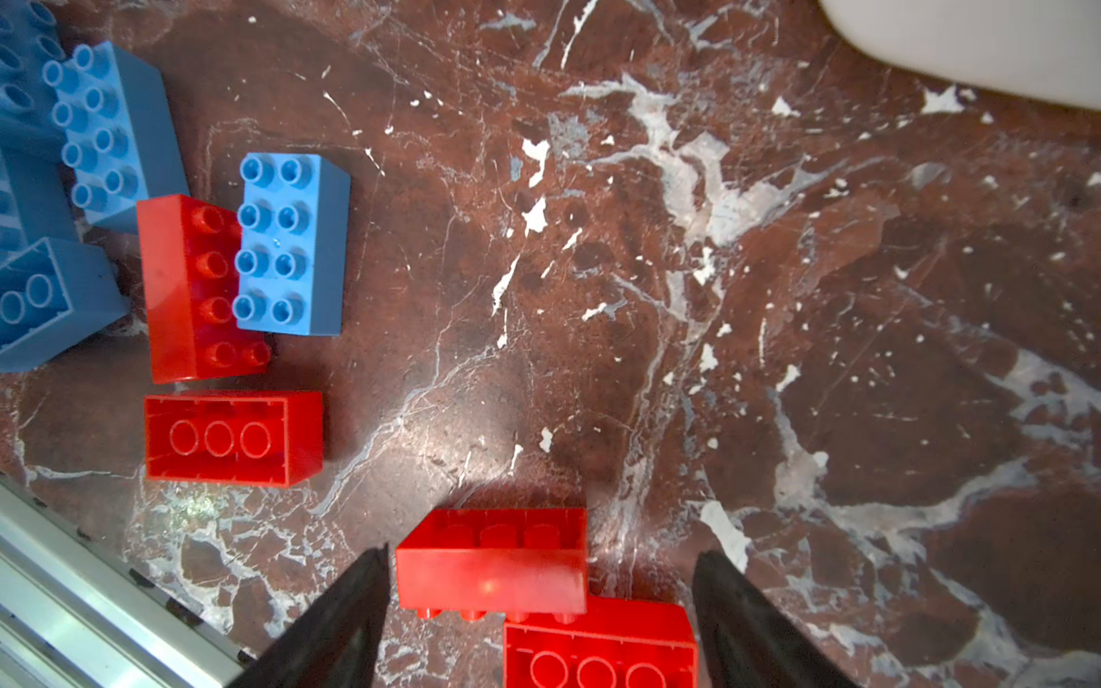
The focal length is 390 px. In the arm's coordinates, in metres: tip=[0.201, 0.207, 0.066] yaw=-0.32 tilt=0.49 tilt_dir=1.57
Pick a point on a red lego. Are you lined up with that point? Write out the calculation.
Red lego: pixel (189, 233)
Spot straight below the gripper: (557, 482)
Error right in the image ≈ -0.132 m
Error up in the image ≈ 0.090 m
Image right, in the arm's axes = (cos(yaw), sin(yaw)) = (cos(-0.32), sin(-0.32)) = (0.949, -0.315)
Image up, in the arm's axes = (-sin(yaw), cos(yaw)) = (0.315, 0.949)
Move = error right × image right + error up × image up = -0.132 × (0.949, -0.315) + 0.090 × (0.315, 0.949) = (-0.097, 0.127) m
Target = tip + move = (0.201, 0.207) + (-0.097, 0.127) = (0.104, 0.334) m
Distance to move = √((-0.097)² + 0.127²) = 0.160 m
Lined up (within 0.02 m)? 0.160 ≥ 0.02, so no
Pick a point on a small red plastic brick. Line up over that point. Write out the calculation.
Small red plastic brick: pixel (238, 438)
Spot straight below the gripper: (557, 482)
Error right in the image ≈ -0.123 m
Error up in the image ≈ 0.017 m
Image right, in the arm's axes = (cos(yaw), sin(yaw)) = (cos(-0.32), sin(-0.32)) = (0.949, -0.315)
Image up, in the arm's axes = (-sin(yaw), cos(yaw)) = (0.315, 0.949)
Move = error right × image right + error up × image up = -0.123 × (0.949, -0.315) + 0.017 × (0.315, 0.949) = (-0.111, 0.055) m
Target = tip + move = (0.201, 0.207) + (-0.111, 0.055) = (0.090, 0.262) m
Distance to move = √((-0.111)² + 0.055²) = 0.124 m
Lined up already (within 0.02 m)? 0.124 ≥ 0.02, so no
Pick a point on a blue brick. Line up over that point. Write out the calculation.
Blue brick: pixel (292, 216)
Spot straight below the gripper: (557, 482)
Error right in the image ≈ -0.098 m
Error up in the image ≈ 0.097 m
Image right, in the arm's axes = (cos(yaw), sin(yaw)) = (cos(-0.32), sin(-0.32)) = (0.949, -0.315)
Image up, in the arm's axes = (-sin(yaw), cos(yaw)) = (0.315, 0.949)
Move = error right × image right + error up × image up = -0.098 × (0.949, -0.315) + 0.097 × (0.315, 0.949) = (-0.062, 0.123) m
Target = tip + move = (0.201, 0.207) + (-0.062, 0.123) = (0.139, 0.330) m
Distance to move = √((-0.062)² + 0.123²) = 0.138 m
Lined up already (within 0.02 m)? 0.138 ≥ 0.02, so no
